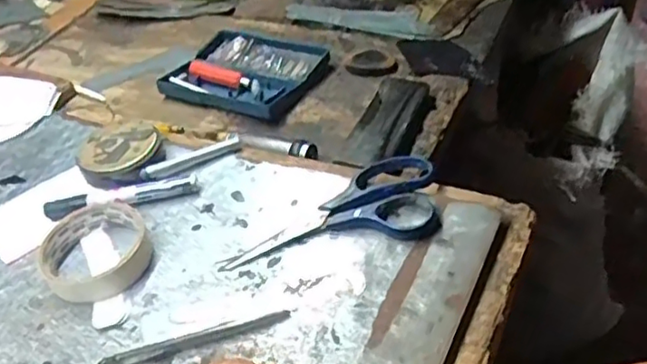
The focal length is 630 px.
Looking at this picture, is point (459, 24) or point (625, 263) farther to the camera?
point (625, 263)

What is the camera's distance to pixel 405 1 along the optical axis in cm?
86.7

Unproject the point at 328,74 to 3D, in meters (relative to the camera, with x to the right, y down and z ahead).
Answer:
(0.006, -0.121, 0.715)

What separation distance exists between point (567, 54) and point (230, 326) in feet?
2.679

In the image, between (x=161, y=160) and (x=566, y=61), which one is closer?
(x=161, y=160)

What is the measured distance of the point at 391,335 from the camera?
0.412 m

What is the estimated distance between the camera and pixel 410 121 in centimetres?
61.7

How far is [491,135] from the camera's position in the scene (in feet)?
3.064

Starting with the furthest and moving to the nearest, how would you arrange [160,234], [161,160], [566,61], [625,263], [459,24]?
1. [625,263]
2. [566,61]
3. [459,24]
4. [161,160]
5. [160,234]

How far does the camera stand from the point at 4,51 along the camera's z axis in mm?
833

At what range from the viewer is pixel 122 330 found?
0.453 metres

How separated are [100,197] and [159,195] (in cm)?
5.1

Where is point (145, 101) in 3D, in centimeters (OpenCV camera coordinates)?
(-20.3, -9.2, 72.4)

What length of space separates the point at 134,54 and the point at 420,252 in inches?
20.20

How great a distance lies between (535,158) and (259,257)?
543mm

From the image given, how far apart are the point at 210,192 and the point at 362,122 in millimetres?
172

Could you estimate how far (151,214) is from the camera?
0.539 metres

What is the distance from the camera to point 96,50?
83.0 centimetres

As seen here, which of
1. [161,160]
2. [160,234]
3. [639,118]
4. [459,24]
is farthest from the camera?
[639,118]

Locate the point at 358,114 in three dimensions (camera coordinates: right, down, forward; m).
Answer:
(0.036, -0.070, 0.656)

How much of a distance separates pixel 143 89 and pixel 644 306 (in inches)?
50.18

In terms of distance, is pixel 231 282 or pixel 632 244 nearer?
pixel 231 282

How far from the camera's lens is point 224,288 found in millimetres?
469
